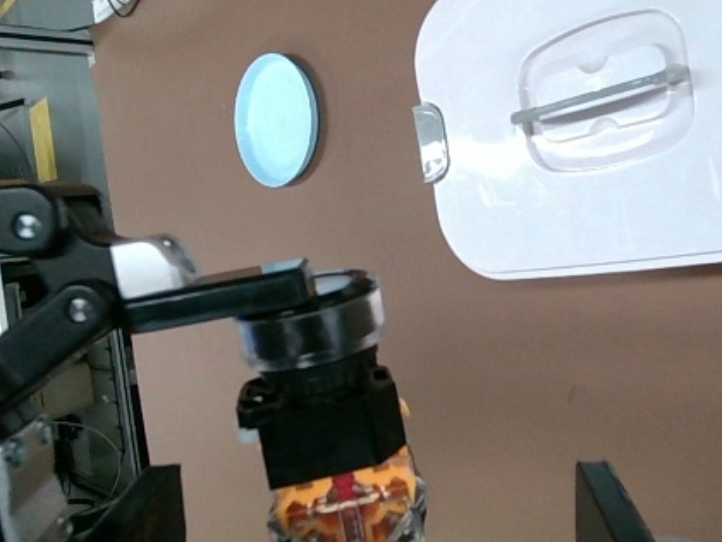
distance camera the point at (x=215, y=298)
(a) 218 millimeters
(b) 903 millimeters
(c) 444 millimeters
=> (a)
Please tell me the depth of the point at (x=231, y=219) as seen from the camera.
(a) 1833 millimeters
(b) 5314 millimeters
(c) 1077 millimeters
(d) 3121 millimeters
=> (c)
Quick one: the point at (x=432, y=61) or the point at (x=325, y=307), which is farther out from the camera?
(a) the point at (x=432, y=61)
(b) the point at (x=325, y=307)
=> (a)
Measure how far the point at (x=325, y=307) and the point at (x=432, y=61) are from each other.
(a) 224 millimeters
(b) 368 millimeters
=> (b)
